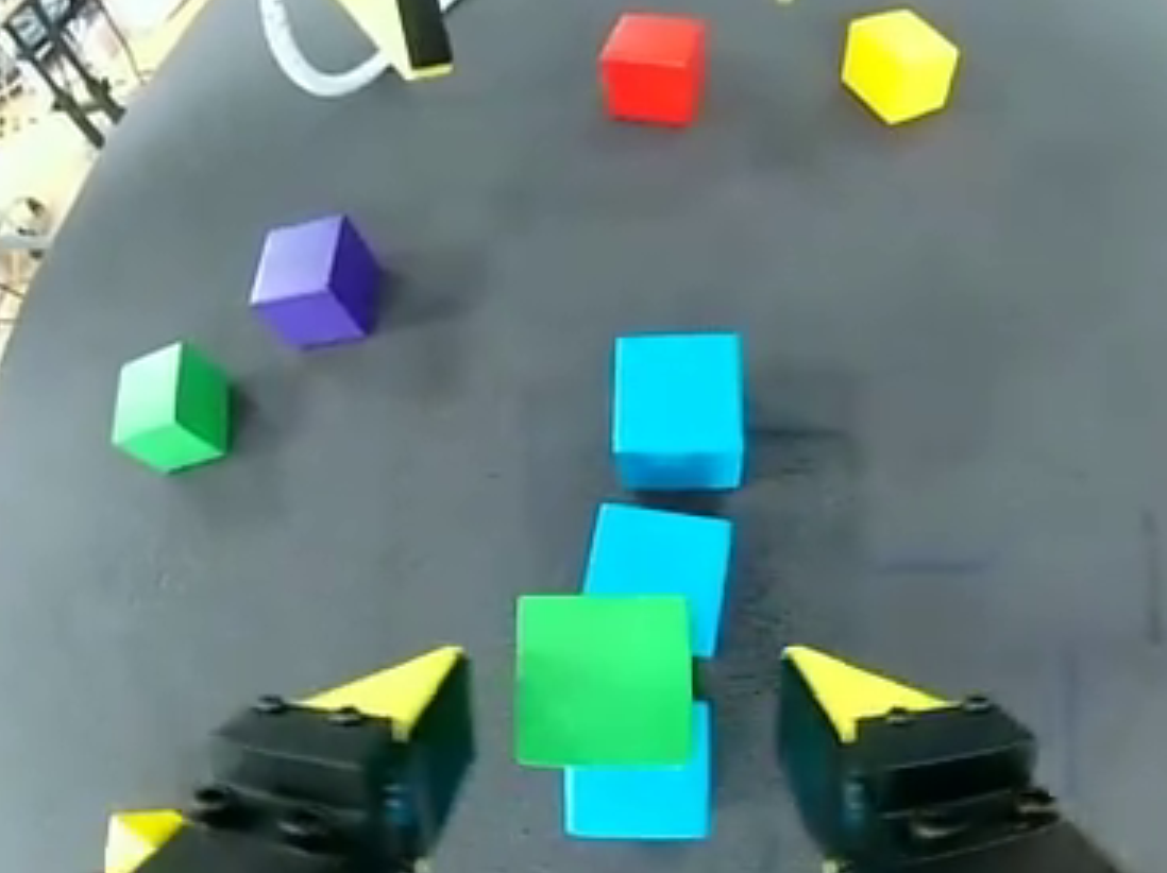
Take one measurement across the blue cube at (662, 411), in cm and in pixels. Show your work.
Real size: about 3.0 cm
Edges: (613, 411), (744, 411)
Apparent size = 744 - 613 = 131 px
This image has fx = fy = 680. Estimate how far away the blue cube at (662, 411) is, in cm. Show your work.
Distance from the camera = focal length * real size / apparent size = 680 * 3.0 / 131 = 15.6 cm
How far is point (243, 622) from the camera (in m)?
0.171
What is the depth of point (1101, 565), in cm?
15.9
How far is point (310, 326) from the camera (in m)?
0.195
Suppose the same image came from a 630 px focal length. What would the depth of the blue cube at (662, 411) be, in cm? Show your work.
Distance from the camera = focal length * real size / apparent size = 630 * 3.0 / 131 = 14.4 cm
